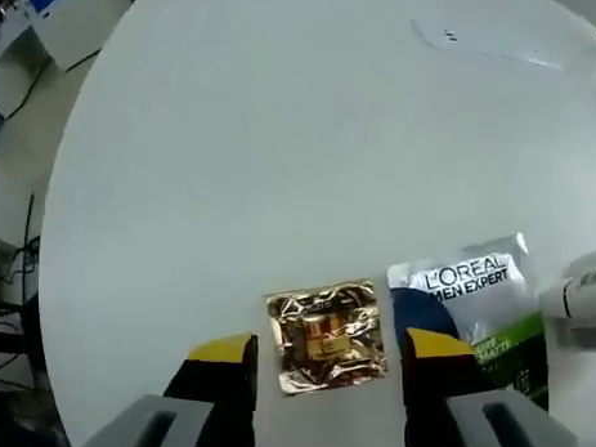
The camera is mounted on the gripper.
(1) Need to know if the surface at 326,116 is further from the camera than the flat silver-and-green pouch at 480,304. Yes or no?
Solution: yes
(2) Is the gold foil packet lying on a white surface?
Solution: Yes, it is.
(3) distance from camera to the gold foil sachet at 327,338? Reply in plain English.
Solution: It's 14.8 centimeters away.
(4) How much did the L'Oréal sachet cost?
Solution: The photo doesn't show its price, so I can't tell.
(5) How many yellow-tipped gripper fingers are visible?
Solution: There are two yellow-tipped gripper fingers.
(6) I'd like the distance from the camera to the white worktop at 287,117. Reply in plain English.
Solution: 19.7 centimeters from the camera.
